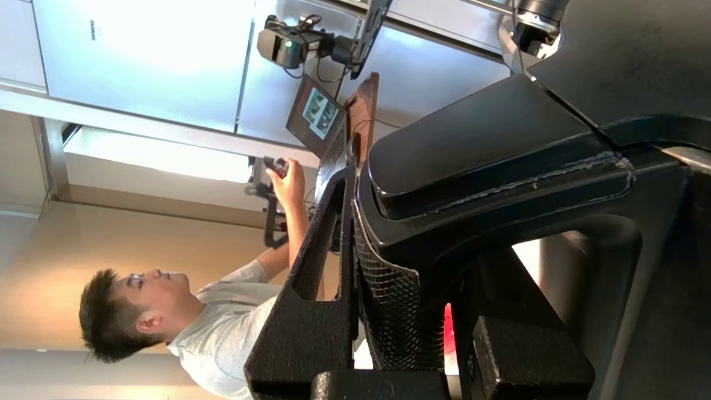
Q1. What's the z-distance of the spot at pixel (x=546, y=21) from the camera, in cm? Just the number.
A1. 102.9

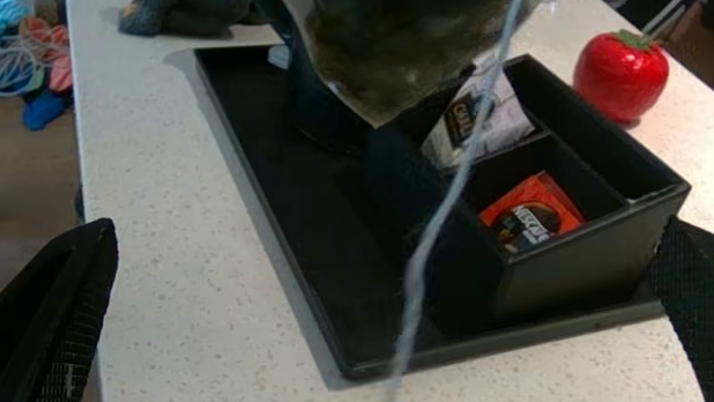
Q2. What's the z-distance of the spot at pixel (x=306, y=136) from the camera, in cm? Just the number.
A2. 56.1

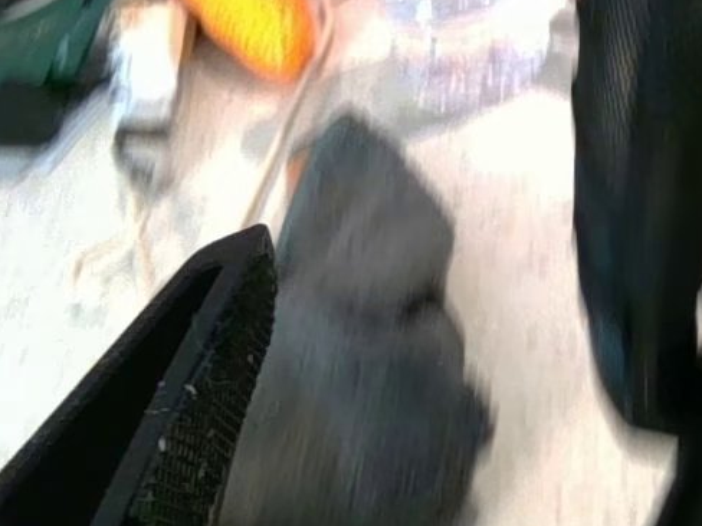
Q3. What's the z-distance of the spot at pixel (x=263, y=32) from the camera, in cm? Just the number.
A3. 42.5

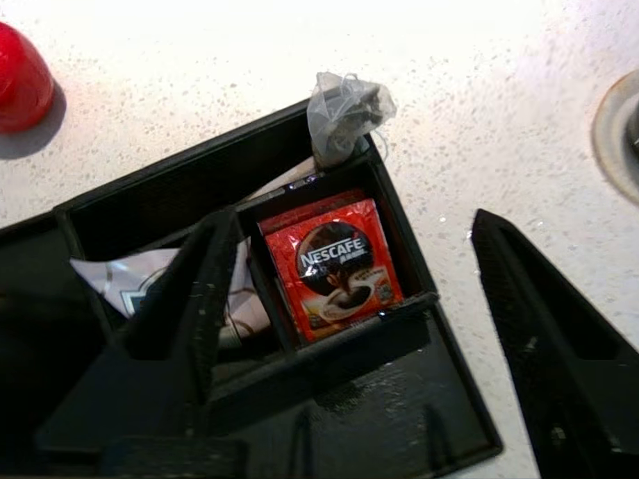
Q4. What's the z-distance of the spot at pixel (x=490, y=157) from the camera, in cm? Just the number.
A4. 32.2

